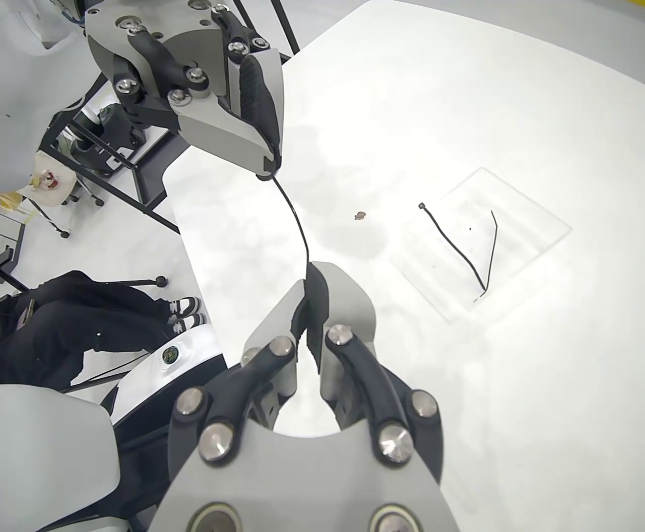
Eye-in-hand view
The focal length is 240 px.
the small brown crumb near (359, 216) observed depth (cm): 30.2
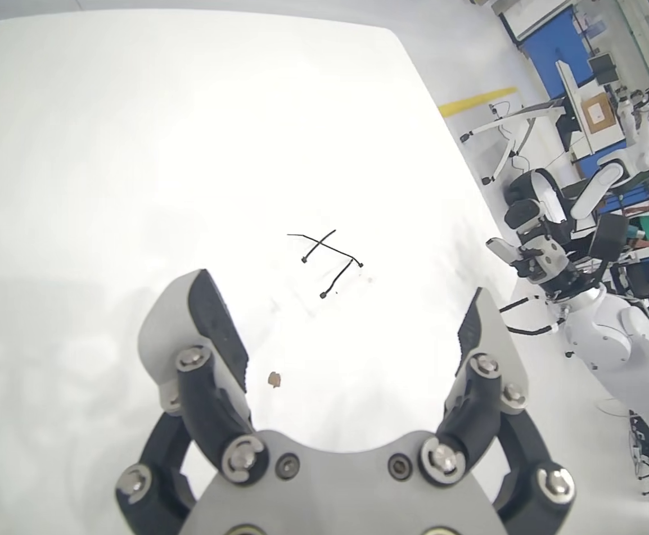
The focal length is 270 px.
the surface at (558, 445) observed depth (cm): 187.0
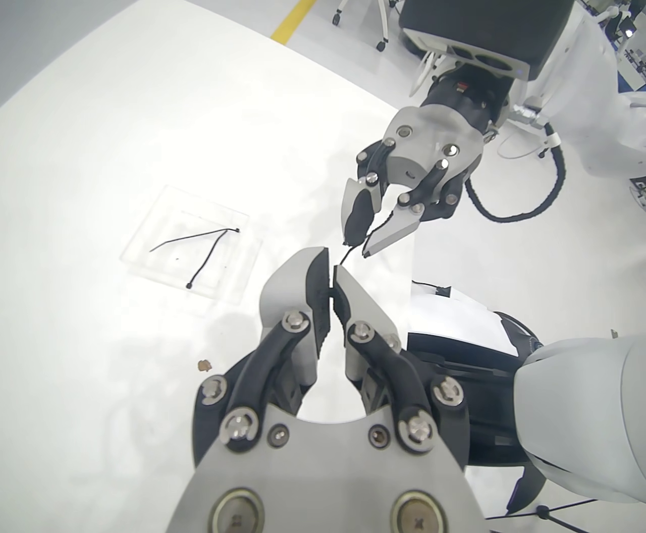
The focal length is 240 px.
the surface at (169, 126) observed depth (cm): 31.8
